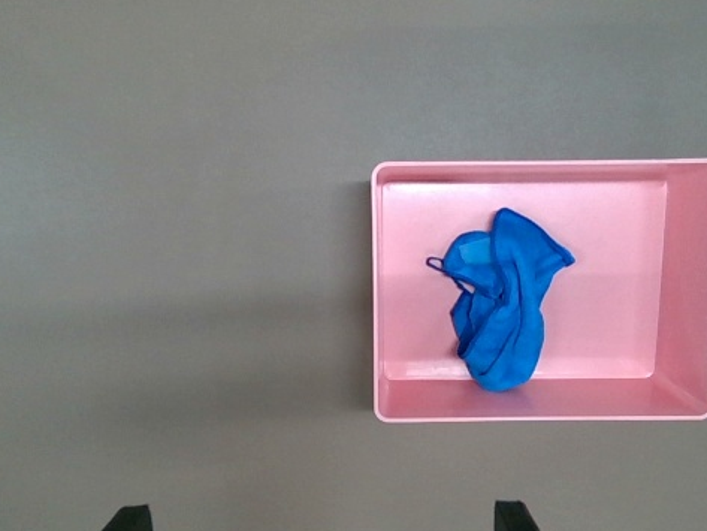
Prompt: How far away does the point at (290, 66) sit from the point where this was shot?
Response: about 0.601 m

Prompt: I need to know which of the point at (296, 470) and the bin seen at (694, 286) is farther from the camera.
Response: the point at (296, 470)

Prompt: How much distance separates the camera from the wad seen at (501, 317)?
Response: about 0.596 m

